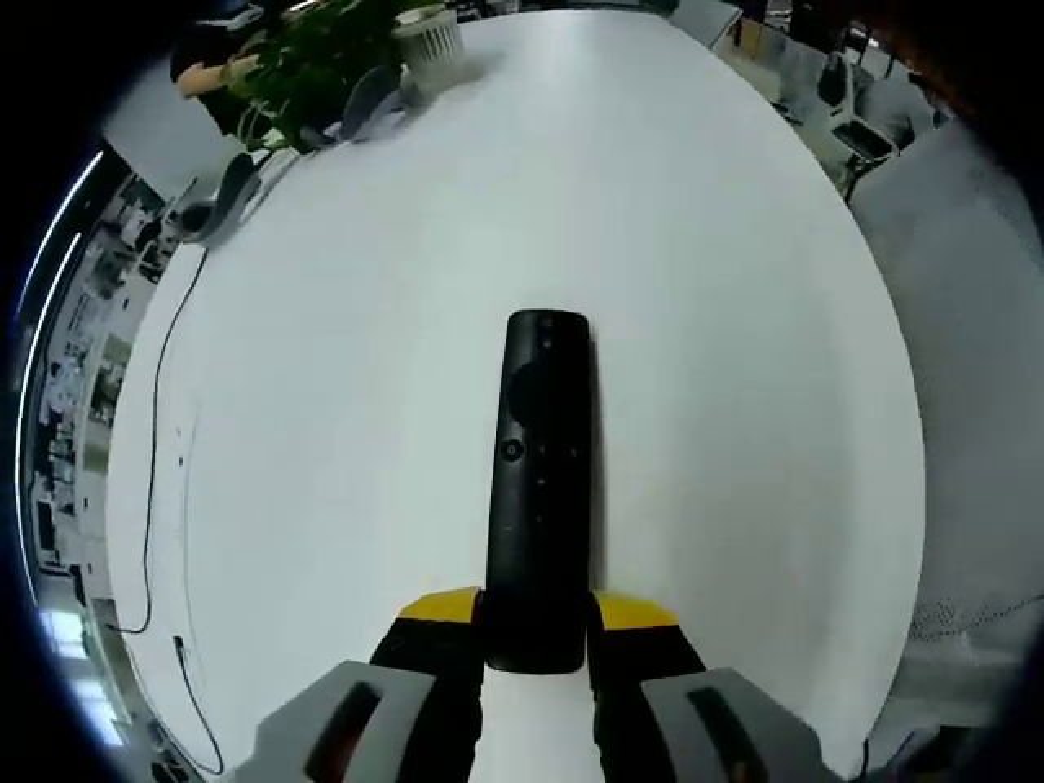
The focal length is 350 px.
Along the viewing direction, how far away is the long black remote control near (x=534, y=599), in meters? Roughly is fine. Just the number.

0.11

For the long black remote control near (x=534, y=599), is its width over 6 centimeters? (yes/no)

no

